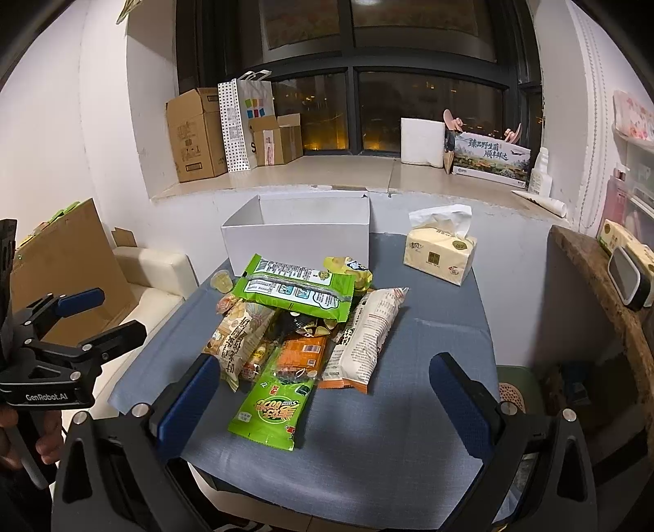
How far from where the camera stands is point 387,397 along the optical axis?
28.7 centimetres

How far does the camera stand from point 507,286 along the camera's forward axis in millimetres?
589

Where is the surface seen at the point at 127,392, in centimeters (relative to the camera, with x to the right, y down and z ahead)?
(-31.7, 17.8, 29.0)

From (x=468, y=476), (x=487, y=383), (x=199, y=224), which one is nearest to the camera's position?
(x=468, y=476)

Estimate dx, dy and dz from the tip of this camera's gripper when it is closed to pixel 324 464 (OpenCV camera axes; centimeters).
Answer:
(0.2, 16.2, 9.5)

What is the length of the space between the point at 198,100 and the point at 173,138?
22.3 centimetres

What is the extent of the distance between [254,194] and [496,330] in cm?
88.1

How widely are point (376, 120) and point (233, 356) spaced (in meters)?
1.072

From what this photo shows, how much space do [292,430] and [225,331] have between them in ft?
0.496

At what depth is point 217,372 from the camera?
0.331 ft

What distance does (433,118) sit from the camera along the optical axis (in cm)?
82.3

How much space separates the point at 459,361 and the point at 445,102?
1030mm

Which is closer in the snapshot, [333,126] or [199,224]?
[199,224]

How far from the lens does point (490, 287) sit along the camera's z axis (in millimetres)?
613

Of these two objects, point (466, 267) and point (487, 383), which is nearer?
point (487, 383)

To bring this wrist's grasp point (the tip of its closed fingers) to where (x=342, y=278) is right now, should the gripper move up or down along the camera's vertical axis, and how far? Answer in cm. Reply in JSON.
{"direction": "up", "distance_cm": 4.3}

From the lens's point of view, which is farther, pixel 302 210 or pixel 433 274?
pixel 302 210

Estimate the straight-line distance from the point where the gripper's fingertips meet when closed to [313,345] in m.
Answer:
0.209

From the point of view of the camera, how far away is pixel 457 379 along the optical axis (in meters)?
0.081

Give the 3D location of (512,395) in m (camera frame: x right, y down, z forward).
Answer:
(0.756, 0.444, 0.713)

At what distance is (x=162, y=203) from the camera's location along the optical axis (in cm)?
80.3

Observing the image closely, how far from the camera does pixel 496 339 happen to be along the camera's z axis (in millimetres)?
710

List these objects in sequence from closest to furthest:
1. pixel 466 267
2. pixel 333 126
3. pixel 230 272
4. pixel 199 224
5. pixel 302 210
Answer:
pixel 466 267, pixel 230 272, pixel 302 210, pixel 199 224, pixel 333 126

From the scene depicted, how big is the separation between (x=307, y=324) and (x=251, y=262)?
0.119 metres

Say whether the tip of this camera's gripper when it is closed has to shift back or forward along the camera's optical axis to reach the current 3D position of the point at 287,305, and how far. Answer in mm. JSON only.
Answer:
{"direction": "forward", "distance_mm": 184}

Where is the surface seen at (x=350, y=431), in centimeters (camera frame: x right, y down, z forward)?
(3.2, 17.2, 25.6)

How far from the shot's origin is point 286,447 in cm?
22.6
